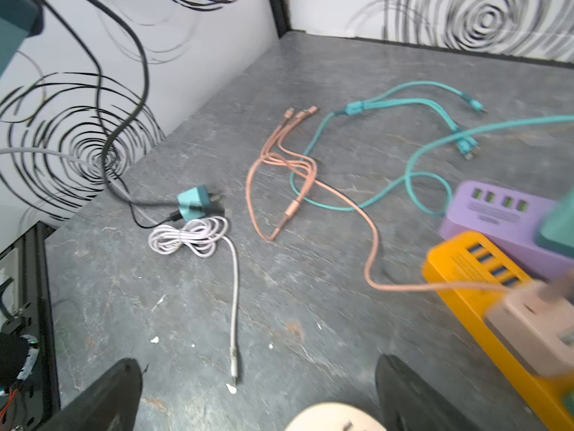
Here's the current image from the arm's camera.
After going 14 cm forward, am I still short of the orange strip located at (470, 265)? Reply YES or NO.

NO

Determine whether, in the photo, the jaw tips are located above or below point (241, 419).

above

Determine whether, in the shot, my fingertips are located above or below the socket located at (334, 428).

above

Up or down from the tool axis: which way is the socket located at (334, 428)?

down

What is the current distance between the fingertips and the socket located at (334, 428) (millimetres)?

140 mm

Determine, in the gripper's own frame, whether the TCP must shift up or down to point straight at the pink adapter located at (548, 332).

down

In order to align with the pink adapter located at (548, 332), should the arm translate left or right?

right

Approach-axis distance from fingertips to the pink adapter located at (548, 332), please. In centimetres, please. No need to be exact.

3 cm

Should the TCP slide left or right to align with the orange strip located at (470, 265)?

right

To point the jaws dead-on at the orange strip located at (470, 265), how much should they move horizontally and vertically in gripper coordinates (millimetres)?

177 mm to the right and 34 mm down

